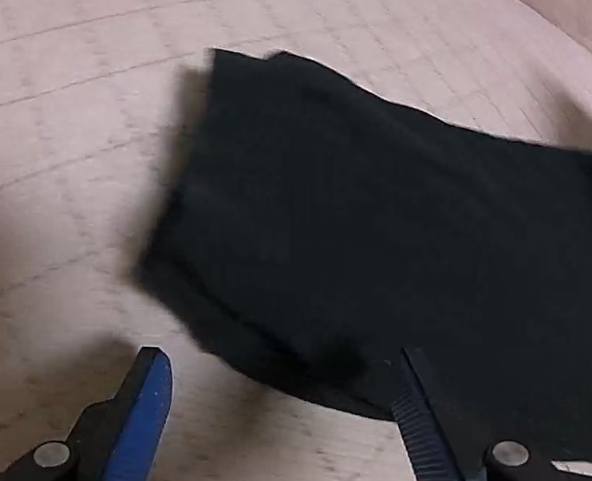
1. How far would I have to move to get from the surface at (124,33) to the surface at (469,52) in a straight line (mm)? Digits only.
254
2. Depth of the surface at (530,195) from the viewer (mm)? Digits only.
263
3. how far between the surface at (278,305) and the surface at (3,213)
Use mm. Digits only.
98
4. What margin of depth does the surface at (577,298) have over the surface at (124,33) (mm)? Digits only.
39
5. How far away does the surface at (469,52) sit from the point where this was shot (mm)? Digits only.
336
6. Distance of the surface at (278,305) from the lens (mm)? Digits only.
165
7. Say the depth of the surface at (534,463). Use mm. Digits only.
71
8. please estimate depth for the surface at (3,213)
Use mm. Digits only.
142
